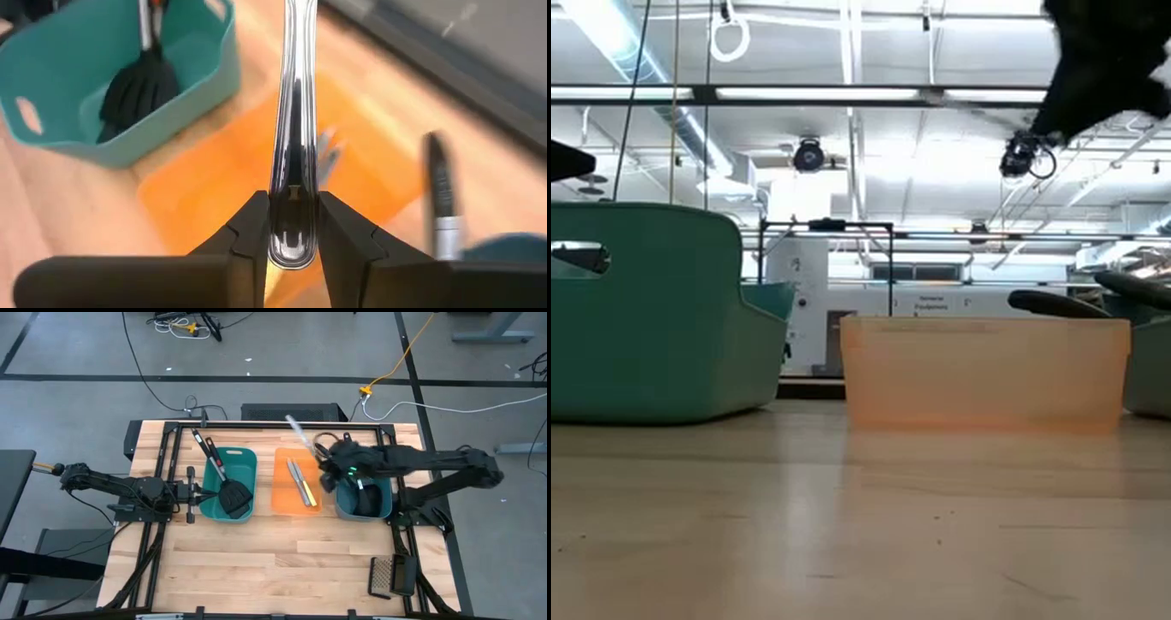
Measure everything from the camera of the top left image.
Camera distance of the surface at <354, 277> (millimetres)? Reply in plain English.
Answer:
The surface at <354, 277> appears at a camera distance of 68 millimetres.
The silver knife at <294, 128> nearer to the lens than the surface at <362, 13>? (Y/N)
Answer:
Y
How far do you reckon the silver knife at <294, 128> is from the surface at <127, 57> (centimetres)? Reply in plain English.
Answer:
The surface at <127, 57> lies at a distance from the silver knife at <294, 128> of about 42.3 centimetres.
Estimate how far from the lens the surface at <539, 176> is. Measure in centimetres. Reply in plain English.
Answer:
From where the picture was taken, the surface at <539, 176> is about 32.9 centimetres away.
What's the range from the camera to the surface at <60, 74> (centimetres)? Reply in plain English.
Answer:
The distance from the camera to the surface at <60, 74> is 38.8 centimetres.
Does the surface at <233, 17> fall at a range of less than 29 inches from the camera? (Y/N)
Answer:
Y
